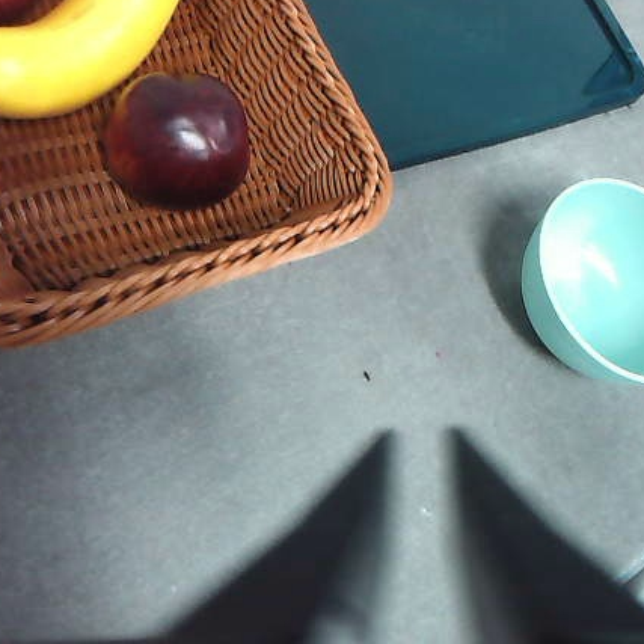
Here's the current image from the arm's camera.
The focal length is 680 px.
(1) Which side of the banana is the midpoint between the banana and the apple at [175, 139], left or right?
Options: left | right
Solution: right
(2) Would a gripper moving from the apple to the banana need to go leftward in the frame?
Options: yes | no
Solution: yes
(3) Is this statement false or true: the apple is smaller than the bowl at [620, 282] in real life?
Options: true | false
Solution: true
